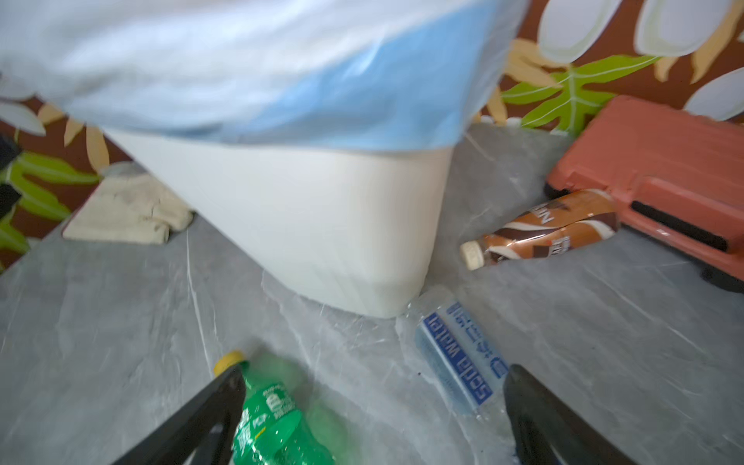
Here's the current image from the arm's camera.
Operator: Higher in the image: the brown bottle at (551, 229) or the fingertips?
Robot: the brown bottle at (551, 229)
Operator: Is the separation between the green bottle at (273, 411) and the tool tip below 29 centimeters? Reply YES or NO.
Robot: YES
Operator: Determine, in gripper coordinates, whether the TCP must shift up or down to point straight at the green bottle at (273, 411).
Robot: down
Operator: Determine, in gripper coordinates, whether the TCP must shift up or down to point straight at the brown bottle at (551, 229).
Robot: down
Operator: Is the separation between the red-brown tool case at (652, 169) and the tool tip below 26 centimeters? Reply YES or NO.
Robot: NO
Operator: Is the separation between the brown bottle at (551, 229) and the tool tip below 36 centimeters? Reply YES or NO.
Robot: YES
